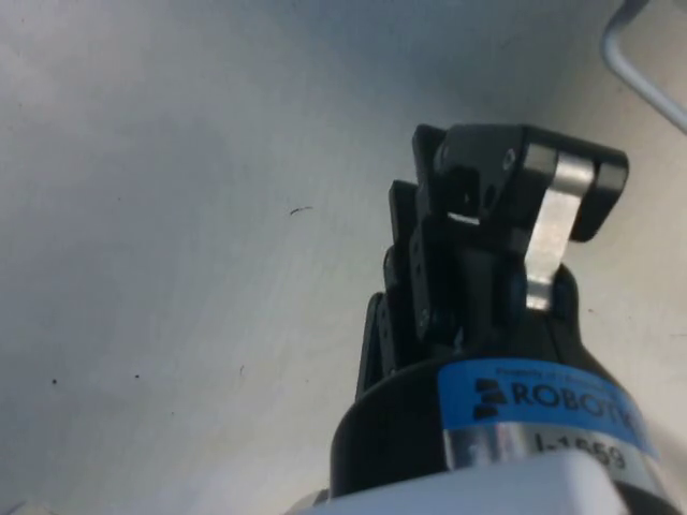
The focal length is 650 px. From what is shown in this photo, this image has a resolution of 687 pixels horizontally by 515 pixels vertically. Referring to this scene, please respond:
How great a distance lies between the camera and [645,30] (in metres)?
0.43

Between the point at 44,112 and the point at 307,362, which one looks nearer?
the point at 44,112

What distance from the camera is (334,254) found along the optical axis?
1.510ft

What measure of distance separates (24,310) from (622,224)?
1.393 ft

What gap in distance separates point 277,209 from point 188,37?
0.12m

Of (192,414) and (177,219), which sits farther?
(192,414)

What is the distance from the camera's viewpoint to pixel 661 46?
430 millimetres

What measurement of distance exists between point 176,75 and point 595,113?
0.28 meters

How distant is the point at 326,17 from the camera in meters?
0.42

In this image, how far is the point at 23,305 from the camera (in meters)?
0.46

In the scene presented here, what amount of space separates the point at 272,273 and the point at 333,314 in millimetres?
54

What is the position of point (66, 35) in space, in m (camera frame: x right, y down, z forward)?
(-0.175, -0.146, 0.412)

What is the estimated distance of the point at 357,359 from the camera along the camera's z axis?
484 mm

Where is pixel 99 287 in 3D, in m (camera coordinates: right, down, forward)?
(-0.172, 0.013, 0.459)

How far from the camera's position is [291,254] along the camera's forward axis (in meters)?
0.46

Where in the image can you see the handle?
[627, 72]

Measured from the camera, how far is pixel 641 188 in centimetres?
45.7

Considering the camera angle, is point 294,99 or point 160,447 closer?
point 294,99
